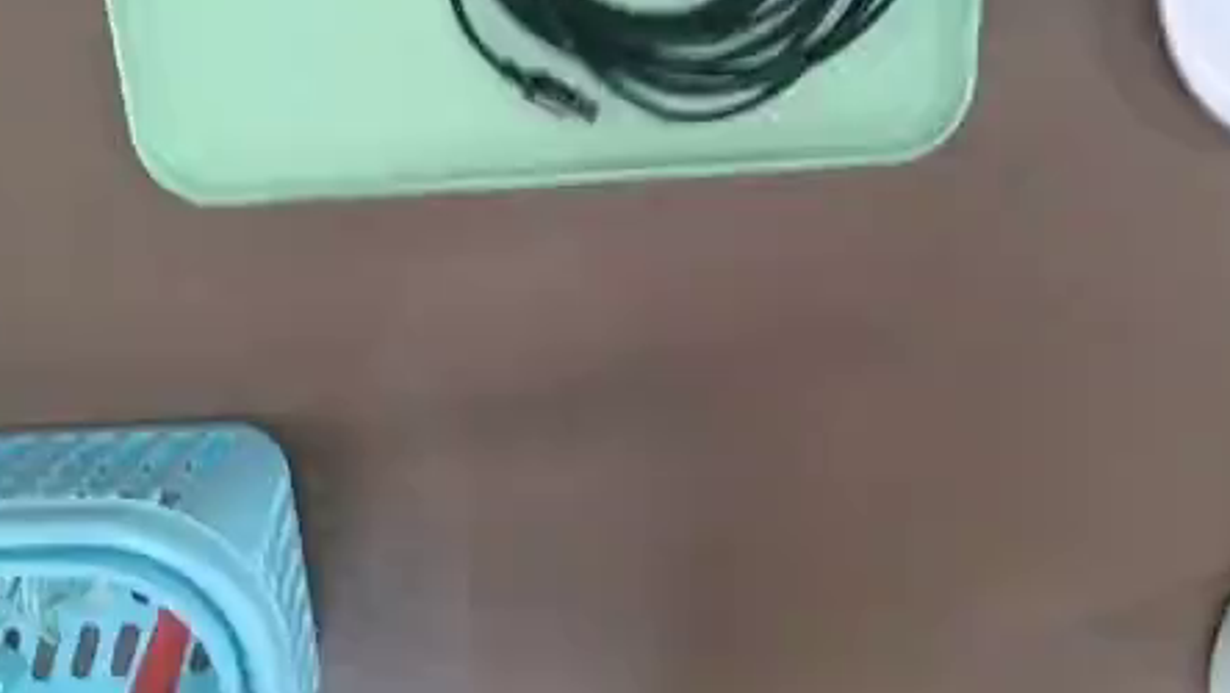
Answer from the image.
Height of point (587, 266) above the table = 0.0 centimeters
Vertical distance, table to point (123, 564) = 18.0 centimeters
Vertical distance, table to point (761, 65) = 1.6 centimeters
